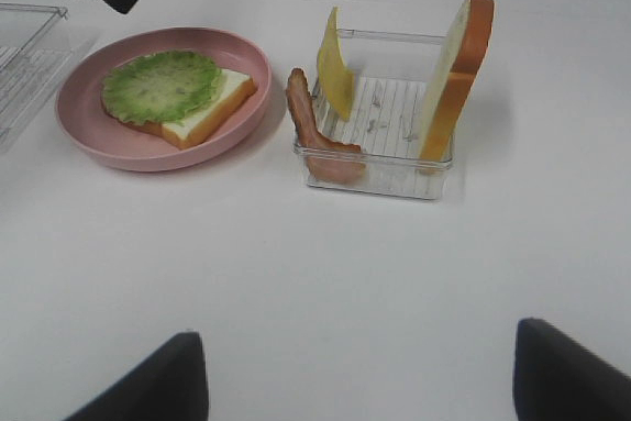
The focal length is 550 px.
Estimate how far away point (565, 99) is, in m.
0.566
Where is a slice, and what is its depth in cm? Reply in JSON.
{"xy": [465, 45], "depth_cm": 41.1}
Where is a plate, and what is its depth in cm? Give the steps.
Pixel: (118, 146)
Edge pixels: (60, 126), (270, 73)
Size in the image = sqrt((270 - 60)**2 + (126 - 73)**2) = 217 px
Actual size ~ 20.0 cm
Depth = focal length * actual size / size in the image = 550 * 20.0 / 217 = 50.7 cm
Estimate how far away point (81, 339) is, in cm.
39.5
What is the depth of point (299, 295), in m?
0.416
